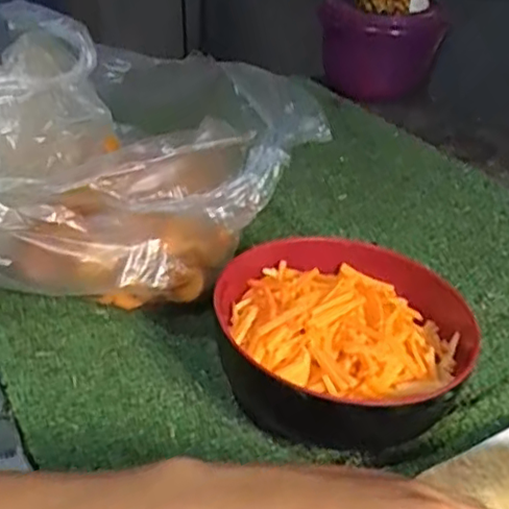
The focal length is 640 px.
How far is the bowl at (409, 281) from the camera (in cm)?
37.7
